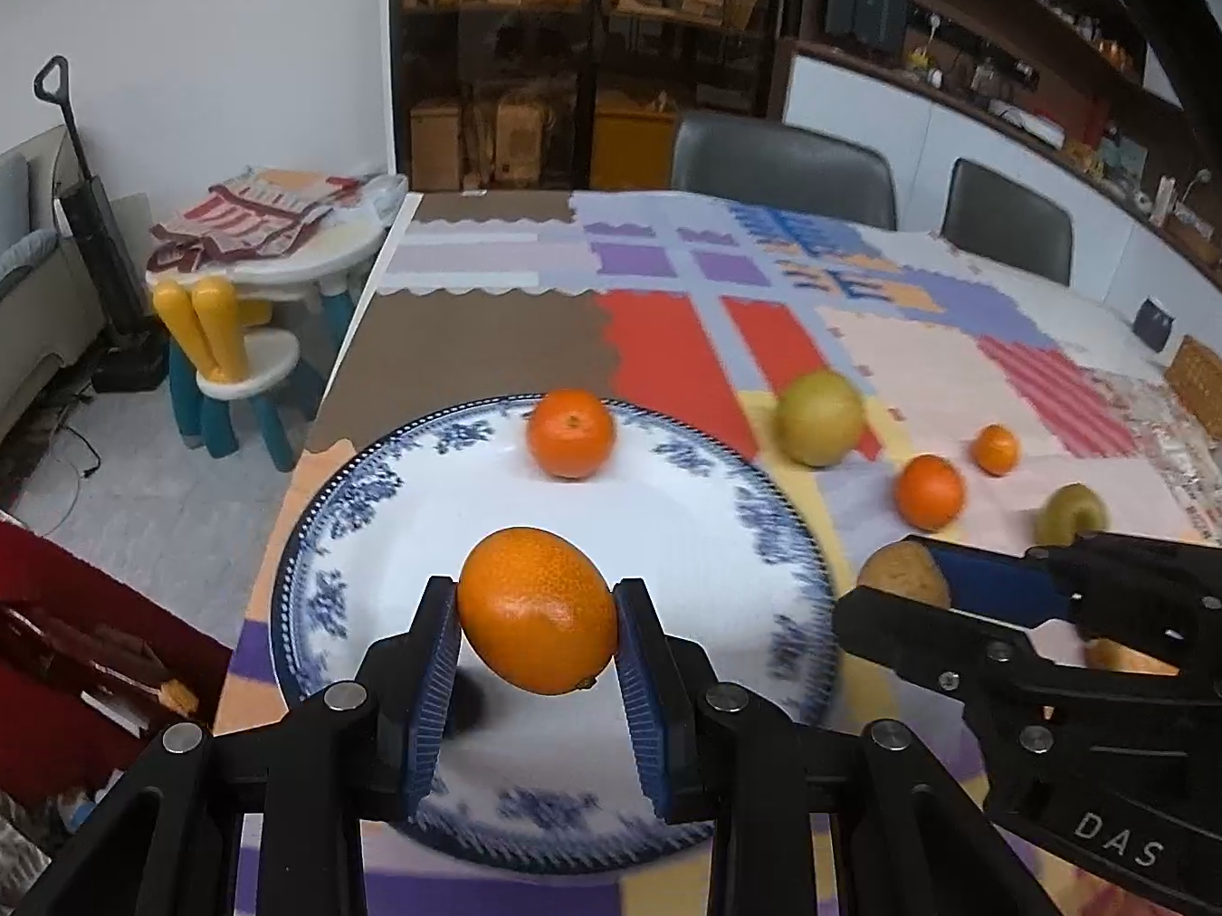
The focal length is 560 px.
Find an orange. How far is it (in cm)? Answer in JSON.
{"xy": [539, 615], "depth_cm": 10.3}
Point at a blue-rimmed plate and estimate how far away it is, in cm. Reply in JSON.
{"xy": [539, 790], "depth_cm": 14.7}
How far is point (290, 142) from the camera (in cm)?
128.5
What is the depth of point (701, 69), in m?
1.070
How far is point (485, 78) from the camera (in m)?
1.068
